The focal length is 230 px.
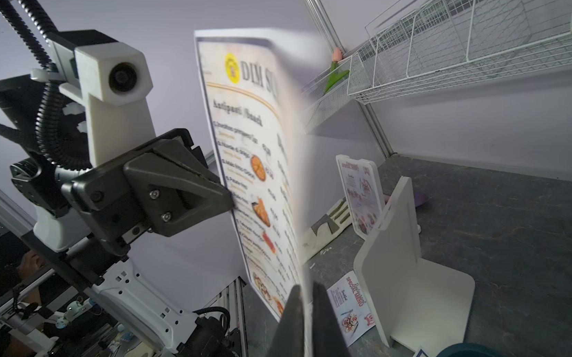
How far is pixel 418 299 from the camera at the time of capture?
1.322ft

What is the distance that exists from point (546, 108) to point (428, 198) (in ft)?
0.902

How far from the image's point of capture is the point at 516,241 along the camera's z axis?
1.224 ft

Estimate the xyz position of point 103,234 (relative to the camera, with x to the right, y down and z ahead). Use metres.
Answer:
(-0.124, 0.035, 0.172)

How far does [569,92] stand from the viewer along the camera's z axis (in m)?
0.339

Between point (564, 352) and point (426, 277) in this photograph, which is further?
point (426, 277)

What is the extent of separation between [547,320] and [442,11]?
20.58 inches

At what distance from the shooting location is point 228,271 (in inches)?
32.62

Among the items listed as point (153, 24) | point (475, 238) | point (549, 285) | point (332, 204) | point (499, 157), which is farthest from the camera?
point (332, 204)

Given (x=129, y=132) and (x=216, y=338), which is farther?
(x=216, y=338)

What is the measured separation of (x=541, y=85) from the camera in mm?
366

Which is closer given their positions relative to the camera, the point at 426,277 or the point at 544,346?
the point at 544,346

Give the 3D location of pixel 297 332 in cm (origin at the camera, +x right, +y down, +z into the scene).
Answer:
(0.4, 4.2, 7.0)

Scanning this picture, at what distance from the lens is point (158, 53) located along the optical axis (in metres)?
0.677

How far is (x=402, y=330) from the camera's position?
382 mm

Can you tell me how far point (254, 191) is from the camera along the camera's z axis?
146 millimetres

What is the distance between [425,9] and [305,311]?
606mm

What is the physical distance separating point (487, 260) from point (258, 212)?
1.468 feet

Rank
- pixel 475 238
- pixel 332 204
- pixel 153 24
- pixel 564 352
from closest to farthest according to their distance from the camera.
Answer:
pixel 564 352
pixel 475 238
pixel 153 24
pixel 332 204

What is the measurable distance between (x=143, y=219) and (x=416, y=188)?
2.146ft

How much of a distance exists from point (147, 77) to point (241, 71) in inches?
3.87

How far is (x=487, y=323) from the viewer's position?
1.056 feet

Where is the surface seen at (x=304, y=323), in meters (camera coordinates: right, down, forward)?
(0.006, 0.042, 0.074)
